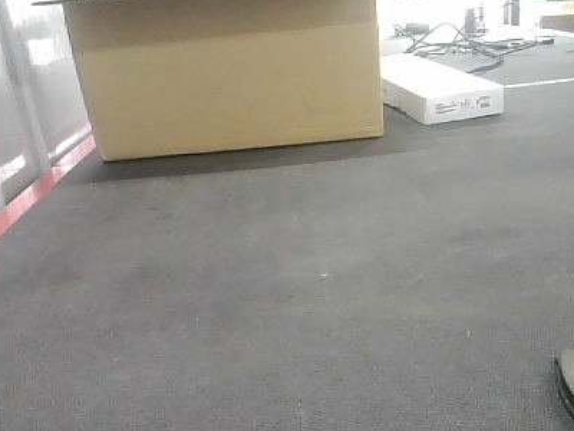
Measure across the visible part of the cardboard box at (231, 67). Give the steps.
True size ≈ 45.2 cm
Opposite edges: (79, 77), (377, 59)
Apparent size = sqrt((377 - 79)^2 + (77 - 59)^2) = 299 px
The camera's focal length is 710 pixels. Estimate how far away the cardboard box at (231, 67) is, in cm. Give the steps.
Distance from the camera = focal length * true size / apparent size = 710 * 45.2 / 299 = 107.3 cm
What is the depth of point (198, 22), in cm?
104.5
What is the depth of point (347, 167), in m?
0.98
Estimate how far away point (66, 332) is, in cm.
57.8
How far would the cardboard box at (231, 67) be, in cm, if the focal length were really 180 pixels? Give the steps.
Distance from the camera = focal length * true size / apparent size = 180 * 45.2 / 299 = 27.2 cm
